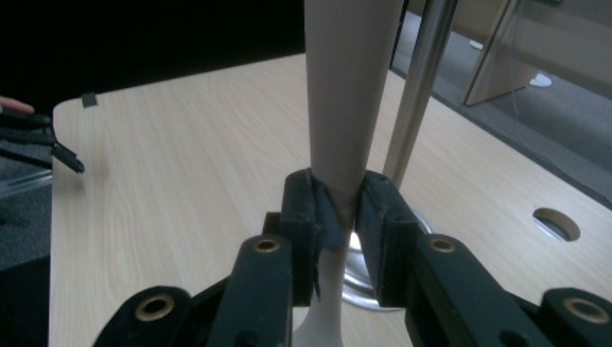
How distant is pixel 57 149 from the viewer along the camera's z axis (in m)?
0.355

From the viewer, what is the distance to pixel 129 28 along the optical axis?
56.1 centimetres

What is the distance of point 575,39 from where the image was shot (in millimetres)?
1376

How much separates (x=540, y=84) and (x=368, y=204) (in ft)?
8.894

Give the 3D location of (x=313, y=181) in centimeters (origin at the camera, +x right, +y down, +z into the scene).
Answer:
(0.3, 0.2, 9.5)

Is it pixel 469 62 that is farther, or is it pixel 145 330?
pixel 469 62

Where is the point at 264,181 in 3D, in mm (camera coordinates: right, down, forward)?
(-52, 10, 401)

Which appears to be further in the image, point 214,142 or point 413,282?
point 214,142

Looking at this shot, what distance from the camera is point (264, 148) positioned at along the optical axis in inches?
17.62

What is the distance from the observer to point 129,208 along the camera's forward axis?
1.189 ft

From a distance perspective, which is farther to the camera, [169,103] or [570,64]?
[570,64]

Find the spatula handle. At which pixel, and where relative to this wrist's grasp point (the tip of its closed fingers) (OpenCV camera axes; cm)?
[350,87], offset (0.1, -2.6, -4.3)

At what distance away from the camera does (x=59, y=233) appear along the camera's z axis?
33.5 centimetres

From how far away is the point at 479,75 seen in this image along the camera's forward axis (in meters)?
1.786

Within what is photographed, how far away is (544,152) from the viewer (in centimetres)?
164.2

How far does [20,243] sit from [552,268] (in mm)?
1519

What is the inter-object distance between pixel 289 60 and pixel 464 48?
237.6 centimetres

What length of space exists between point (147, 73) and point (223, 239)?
0.434 m
